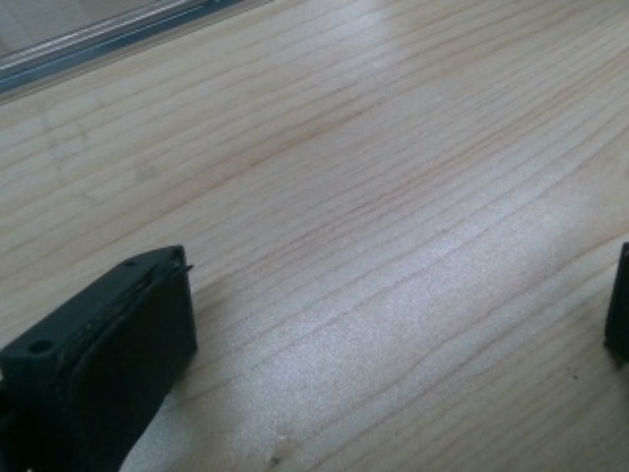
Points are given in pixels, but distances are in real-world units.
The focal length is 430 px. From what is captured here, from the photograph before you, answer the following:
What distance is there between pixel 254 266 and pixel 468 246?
53mm

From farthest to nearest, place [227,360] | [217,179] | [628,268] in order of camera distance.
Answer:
1. [217,179]
2. [227,360]
3. [628,268]

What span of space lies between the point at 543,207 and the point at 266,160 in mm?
75

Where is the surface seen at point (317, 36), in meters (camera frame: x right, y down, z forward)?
(0.001, -0.066, 0.141)

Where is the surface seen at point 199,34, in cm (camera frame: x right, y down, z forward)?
(-3.8, -6.7, 14.5)

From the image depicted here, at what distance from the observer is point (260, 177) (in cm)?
11.8

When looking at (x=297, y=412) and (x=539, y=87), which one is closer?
(x=297, y=412)

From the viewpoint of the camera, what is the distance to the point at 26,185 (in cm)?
12.4

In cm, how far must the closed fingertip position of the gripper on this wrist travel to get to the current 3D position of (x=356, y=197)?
2.0

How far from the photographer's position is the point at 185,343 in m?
0.089

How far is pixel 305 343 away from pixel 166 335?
0.103 feet

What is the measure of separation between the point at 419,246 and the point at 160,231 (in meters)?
0.066

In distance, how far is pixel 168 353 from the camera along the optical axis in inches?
3.11

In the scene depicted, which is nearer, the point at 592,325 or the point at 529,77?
the point at 592,325

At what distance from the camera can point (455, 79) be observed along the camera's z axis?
128 mm

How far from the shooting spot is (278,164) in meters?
0.119

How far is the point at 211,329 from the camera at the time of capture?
10.0 cm

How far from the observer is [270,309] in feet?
0.332

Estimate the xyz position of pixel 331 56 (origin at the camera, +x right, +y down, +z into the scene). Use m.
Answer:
(0.006, -0.057, 0.136)

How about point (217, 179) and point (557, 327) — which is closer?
point (557, 327)

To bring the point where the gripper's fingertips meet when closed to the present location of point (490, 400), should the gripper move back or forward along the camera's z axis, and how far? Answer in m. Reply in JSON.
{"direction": "back", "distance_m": 0.025}

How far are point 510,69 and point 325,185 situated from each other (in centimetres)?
7.1

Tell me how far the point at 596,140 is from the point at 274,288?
0.322 feet

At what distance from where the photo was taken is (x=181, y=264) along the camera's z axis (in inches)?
3.29

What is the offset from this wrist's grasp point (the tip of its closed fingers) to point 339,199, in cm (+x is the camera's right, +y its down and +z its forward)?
(-1.4, -1.7, 0.0)

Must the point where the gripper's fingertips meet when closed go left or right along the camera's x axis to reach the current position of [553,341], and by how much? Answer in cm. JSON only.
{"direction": "right", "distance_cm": 3.3}

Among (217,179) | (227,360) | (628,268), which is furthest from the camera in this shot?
(217,179)
